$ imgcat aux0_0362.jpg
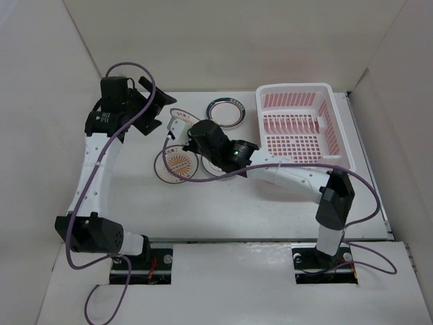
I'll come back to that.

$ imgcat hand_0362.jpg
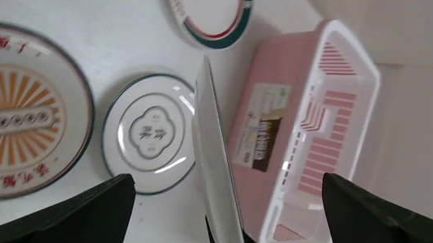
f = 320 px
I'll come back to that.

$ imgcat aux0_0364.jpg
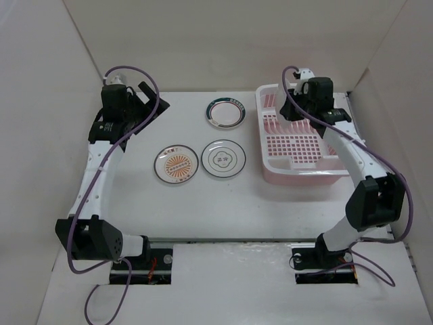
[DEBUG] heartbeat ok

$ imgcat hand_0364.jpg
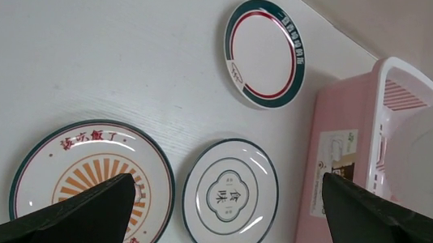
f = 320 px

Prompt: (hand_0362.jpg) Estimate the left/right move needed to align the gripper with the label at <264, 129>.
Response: right by 5 cm

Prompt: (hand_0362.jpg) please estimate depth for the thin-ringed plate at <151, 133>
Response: 47 cm

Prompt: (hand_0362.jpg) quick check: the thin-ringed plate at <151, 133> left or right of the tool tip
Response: left

